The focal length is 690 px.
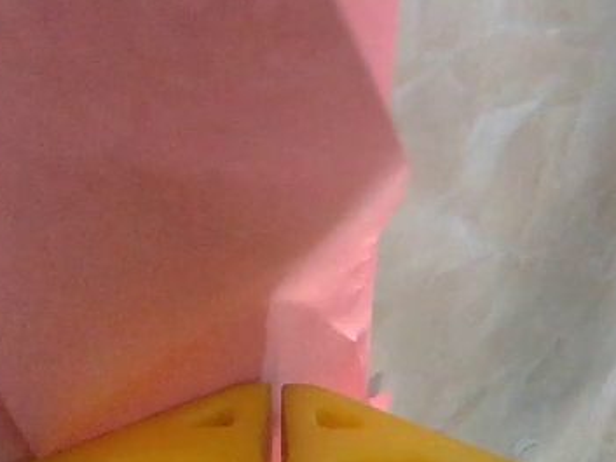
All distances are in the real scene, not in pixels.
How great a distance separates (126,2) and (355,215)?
0.046 metres

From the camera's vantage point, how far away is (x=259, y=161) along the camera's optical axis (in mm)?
78

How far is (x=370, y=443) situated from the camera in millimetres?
75

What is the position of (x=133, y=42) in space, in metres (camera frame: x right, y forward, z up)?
(-0.016, 0.061, 0.017)

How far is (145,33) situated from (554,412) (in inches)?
6.71

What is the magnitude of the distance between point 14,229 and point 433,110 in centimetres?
6.2

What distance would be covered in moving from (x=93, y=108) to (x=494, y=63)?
6.8 centimetres

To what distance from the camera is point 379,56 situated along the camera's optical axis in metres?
0.086

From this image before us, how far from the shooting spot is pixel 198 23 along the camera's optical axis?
0.065m

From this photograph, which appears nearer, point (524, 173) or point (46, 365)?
point (46, 365)

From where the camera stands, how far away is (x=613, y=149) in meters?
0.155

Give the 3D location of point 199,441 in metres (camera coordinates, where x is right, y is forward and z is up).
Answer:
(-0.012, 0.074, -0.022)

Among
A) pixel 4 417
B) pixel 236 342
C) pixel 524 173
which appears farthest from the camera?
pixel 524 173

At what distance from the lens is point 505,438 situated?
6.86 inches

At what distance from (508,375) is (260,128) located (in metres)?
0.107

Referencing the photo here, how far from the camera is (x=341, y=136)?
3.39 inches

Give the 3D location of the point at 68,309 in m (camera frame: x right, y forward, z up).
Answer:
(-0.024, 0.067, -0.008)

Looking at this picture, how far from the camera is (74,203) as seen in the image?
0.207 feet

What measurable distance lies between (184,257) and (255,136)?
15 mm

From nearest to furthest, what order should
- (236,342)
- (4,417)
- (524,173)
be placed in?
1. (4,417)
2. (236,342)
3. (524,173)

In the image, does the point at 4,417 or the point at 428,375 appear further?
the point at 428,375

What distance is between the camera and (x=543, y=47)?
0.115m
